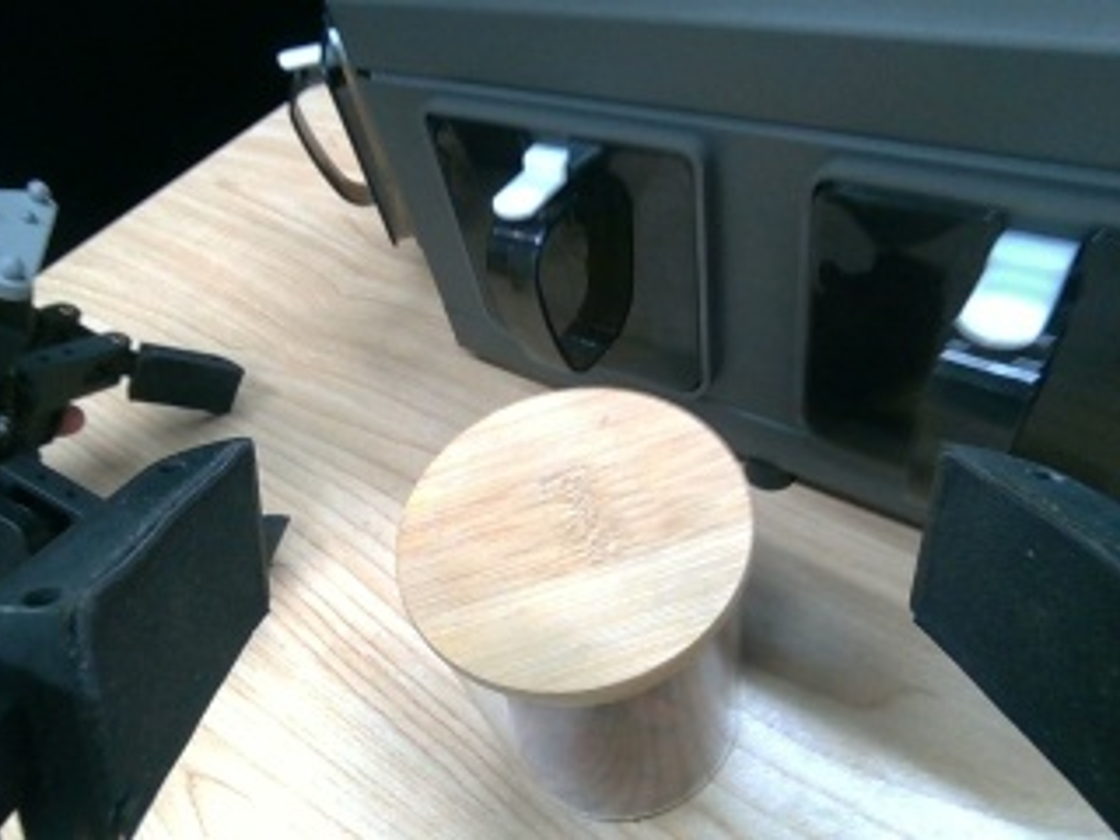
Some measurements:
<question>For the wooden lid, is its width over 4 in?
a: No b: Yes</question>
<answer>a: No</answer>
<question>Where along the depth axis is the wooden lid, counting from the camera?
a: 1.3 in b: 2.7 in c: 5.6 in</question>
<answer>c: 5.6 in</answer>
